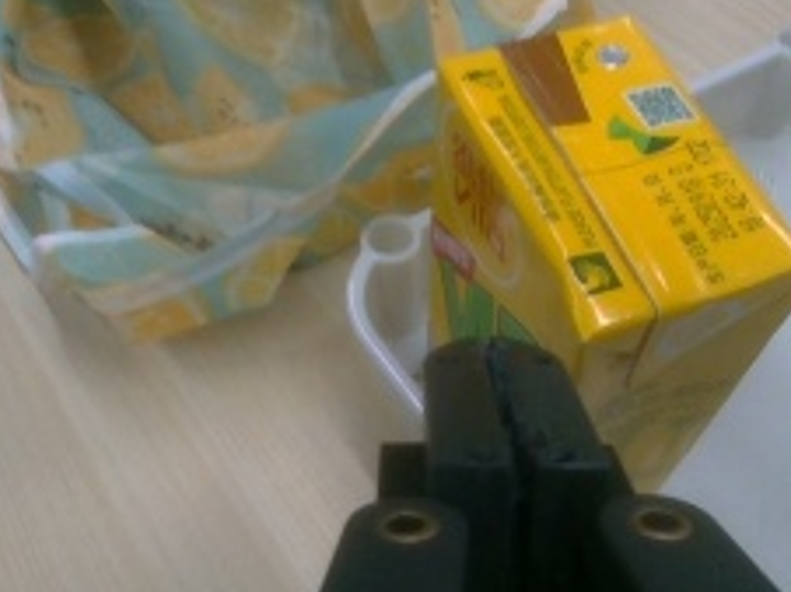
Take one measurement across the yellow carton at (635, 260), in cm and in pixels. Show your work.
Physical span: about 6.9 cm
Edge pixels: (440, 115), (757, 351)
Apparent span = sqrt((757 - 440)^2 + (351 - 115)^2) = 395 px
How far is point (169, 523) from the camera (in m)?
0.20
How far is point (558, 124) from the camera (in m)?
0.13
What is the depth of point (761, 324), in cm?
12.4
